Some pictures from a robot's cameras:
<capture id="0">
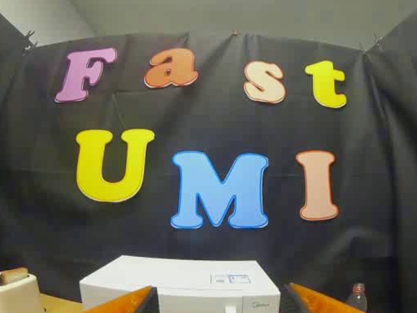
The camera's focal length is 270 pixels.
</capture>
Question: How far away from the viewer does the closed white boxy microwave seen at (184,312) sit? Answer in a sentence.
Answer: Along the camera's viewing axis, the closed white boxy microwave seen at (184,312) is 0.408 metres out.

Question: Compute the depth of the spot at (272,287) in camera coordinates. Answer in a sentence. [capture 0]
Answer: The depth of the spot at (272,287) is 0.435 metres.

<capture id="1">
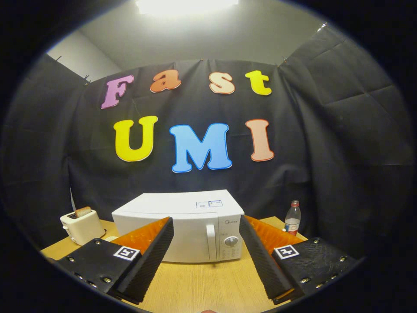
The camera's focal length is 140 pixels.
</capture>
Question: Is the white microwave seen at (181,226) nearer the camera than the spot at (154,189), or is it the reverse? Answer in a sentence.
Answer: In the comparison between the white microwave seen at (181,226) and the spot at (154,189), the closer to the camera is the white microwave seen at (181,226).

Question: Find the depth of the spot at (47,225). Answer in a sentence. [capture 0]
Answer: The distance between the lens and the spot at (47,225) is 0.836 metres.

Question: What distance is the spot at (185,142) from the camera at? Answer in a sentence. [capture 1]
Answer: The distance from the camera to the spot at (185,142) comes out to 0.805 metres.

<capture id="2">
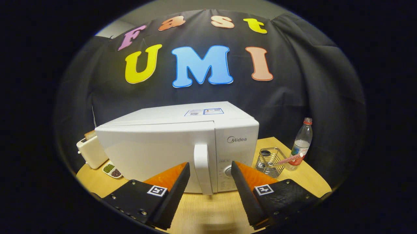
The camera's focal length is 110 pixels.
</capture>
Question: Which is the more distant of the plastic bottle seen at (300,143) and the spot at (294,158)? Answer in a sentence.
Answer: Comparing the spot at (294,158) and the plastic bottle seen at (300,143), the more distant object is the plastic bottle seen at (300,143).

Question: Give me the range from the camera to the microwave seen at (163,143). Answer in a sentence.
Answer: The microwave seen at (163,143) has a depth from the camera of 0.151 metres.

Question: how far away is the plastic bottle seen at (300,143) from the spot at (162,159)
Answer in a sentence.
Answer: A straight line from the spot at (162,159) to the plastic bottle seen at (300,143) would be 0.354 metres long.

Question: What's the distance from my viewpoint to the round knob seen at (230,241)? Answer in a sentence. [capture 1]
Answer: In camera coordinates, the round knob seen at (230,241) has a depth of 0.323 metres.

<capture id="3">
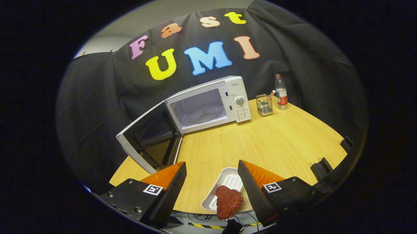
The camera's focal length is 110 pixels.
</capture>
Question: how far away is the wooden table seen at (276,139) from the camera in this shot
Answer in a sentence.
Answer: From the viewpoint of this photo, the wooden table seen at (276,139) is 0.311 metres away.

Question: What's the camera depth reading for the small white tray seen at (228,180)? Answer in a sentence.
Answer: The small white tray seen at (228,180) lies at roughly 0.232 metres from the camera.

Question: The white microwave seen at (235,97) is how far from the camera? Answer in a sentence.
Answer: The distance from the camera to the white microwave seen at (235,97) is 0.442 metres.

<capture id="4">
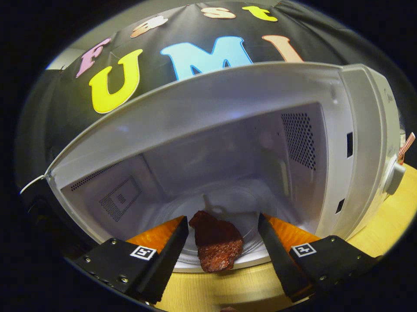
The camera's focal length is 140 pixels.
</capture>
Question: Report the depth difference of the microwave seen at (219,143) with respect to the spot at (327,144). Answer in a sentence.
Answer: The offset in depth of the microwave seen at (219,143) relative to the spot at (327,144) is 0.237 metres.

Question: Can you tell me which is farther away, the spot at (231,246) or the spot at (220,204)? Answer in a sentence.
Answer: Of the spot at (231,246) and the spot at (220,204), the more distant from the viewpoint is the spot at (220,204).

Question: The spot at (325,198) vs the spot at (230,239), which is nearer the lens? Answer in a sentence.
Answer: Of the spot at (325,198) and the spot at (230,239), the lower depth value goes to the spot at (325,198).

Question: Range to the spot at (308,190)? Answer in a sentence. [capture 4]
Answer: Looking through the camera, the spot at (308,190) is about 0.109 metres away.

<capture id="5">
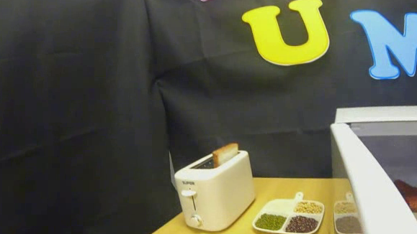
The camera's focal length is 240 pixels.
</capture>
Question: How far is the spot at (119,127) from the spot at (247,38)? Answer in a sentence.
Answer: The actual distance between the spot at (119,127) and the spot at (247,38) is close to 0.609 metres.

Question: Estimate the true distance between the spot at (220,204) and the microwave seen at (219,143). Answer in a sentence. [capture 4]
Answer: The direct distance between the spot at (220,204) and the microwave seen at (219,143) works out to 0.146 metres.

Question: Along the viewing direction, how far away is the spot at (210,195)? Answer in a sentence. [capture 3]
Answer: In camera coordinates, the spot at (210,195) has a depth of 0.182 metres.

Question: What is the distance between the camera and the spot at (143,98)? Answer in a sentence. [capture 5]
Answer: The z-distance from the camera to the spot at (143,98) is 0.919 metres.

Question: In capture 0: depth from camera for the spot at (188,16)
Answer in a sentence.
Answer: The camera is separated from the spot at (188,16) by 2.246 metres.

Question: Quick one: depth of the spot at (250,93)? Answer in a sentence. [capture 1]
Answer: The spot at (250,93) is at a depth of 0.875 metres.

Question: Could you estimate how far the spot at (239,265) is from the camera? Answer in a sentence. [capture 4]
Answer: The camera sees the spot at (239,265) at a depth of 0.113 metres.

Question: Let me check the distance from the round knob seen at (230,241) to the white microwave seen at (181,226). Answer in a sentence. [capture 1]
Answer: The estimated distance from the white microwave seen at (181,226) to the round knob seen at (230,241) is 0.148 metres.

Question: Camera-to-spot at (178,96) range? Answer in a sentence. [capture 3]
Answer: The camera sees the spot at (178,96) at a depth of 0.459 metres.

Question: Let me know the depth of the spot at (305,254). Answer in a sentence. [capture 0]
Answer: As far as I can tell, the spot at (305,254) is 0.847 metres from the camera.

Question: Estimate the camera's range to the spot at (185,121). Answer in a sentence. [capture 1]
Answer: From where the picture was taken, the spot at (185,121) is about 0.821 metres away.

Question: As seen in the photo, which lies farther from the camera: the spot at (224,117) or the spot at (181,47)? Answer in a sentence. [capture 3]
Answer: Of the spot at (224,117) and the spot at (181,47), the camera is farther from the spot at (181,47).

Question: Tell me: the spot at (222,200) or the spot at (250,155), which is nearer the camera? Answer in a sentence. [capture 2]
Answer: Of the spot at (222,200) and the spot at (250,155), the one in front from the camera's view is the spot at (250,155).

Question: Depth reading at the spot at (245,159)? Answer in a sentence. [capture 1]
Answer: From where the picture was taken, the spot at (245,159) is about 0.812 metres away.

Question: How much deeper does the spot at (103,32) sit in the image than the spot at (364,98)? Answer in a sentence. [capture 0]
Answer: The extra depth of the spot at (103,32) over the spot at (364,98) is 1.479 metres.

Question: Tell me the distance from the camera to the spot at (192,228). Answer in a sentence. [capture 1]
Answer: Looking through the camera, the spot at (192,228) is about 0.327 metres away.

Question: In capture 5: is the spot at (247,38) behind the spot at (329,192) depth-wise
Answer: Yep.

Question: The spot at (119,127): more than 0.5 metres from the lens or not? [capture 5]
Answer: Yep.

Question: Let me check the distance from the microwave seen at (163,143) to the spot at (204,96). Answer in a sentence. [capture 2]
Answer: The 3D distance between the microwave seen at (163,143) and the spot at (204,96) comes to 0.475 metres.

